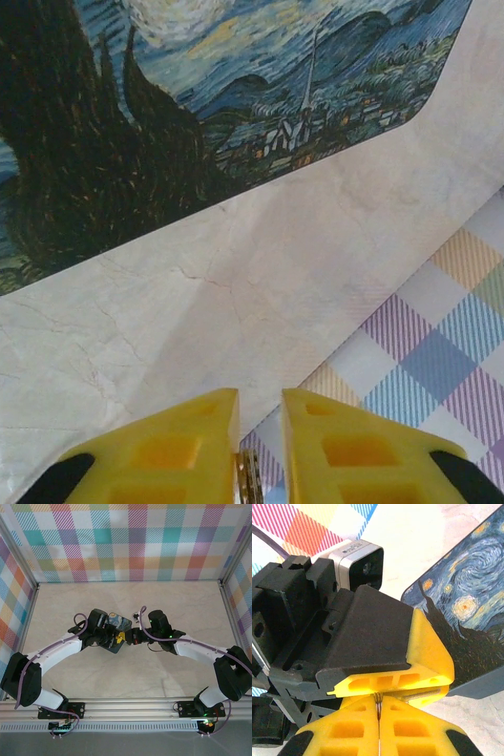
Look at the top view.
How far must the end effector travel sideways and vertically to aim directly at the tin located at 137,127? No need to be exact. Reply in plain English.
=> I'd say 26mm to the left and 58mm up.
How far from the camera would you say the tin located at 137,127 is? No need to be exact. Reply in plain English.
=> The tin located at 137,127 sits about 87mm away.
